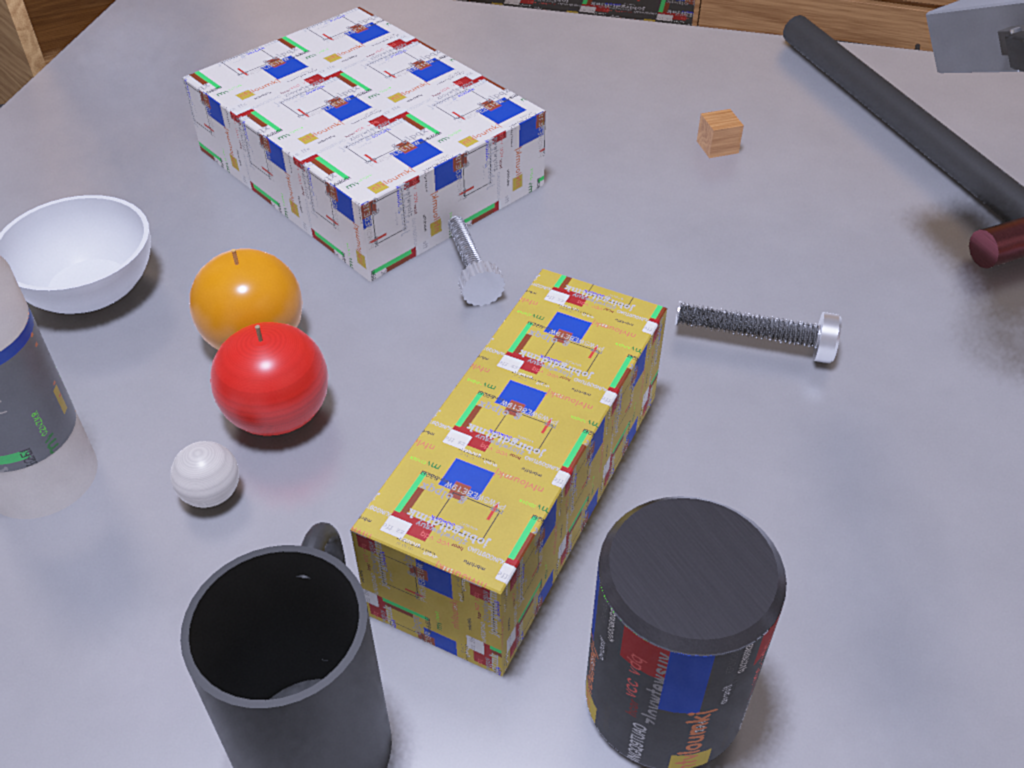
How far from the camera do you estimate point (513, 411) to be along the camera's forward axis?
0.510 metres

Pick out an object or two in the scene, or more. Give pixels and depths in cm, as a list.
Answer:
- bolt [778, 329]: 62.9 cm
- cube [719, 133]: 77.8 cm

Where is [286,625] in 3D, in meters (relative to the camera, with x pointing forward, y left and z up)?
(0.448, 0.098, -0.105)

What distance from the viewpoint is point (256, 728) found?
376mm

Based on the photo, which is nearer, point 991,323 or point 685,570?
point 685,570

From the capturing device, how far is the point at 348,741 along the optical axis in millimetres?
407

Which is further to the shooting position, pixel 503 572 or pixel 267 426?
pixel 267 426

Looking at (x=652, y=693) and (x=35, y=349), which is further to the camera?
(x=35, y=349)

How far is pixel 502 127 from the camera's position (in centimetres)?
70.6

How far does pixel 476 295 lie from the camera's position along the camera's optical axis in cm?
66.7

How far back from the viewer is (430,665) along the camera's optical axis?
49.5 centimetres

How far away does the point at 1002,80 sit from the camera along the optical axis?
0.872 m

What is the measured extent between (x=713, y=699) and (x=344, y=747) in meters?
0.148

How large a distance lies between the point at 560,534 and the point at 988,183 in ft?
1.465

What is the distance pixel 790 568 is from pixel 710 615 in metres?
0.161

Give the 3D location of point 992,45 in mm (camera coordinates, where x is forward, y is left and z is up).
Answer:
(533, -249, 176)

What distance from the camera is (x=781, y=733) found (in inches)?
18.56

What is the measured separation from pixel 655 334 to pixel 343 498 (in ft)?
0.633
